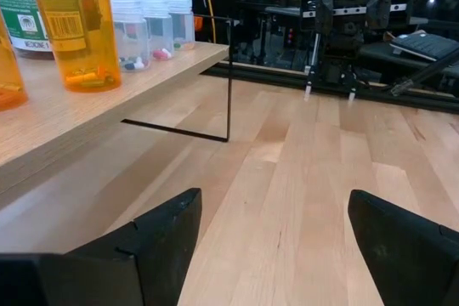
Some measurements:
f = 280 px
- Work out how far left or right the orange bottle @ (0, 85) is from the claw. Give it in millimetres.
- 151 mm to the left
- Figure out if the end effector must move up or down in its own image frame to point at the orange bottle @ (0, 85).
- Up
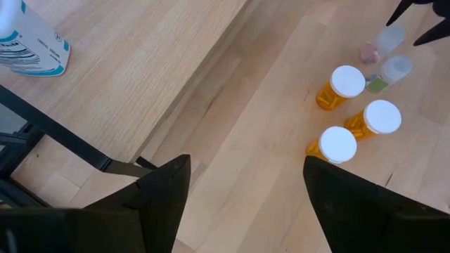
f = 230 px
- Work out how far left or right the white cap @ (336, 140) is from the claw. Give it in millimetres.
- 121 mm to the right
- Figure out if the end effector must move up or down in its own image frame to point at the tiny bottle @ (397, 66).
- Up
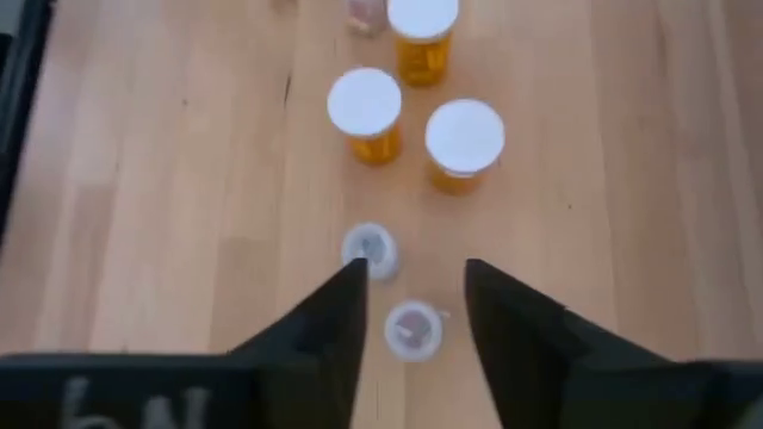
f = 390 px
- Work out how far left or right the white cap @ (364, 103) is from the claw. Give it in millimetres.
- 22 mm to the left
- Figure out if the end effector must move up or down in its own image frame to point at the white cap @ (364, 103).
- Up
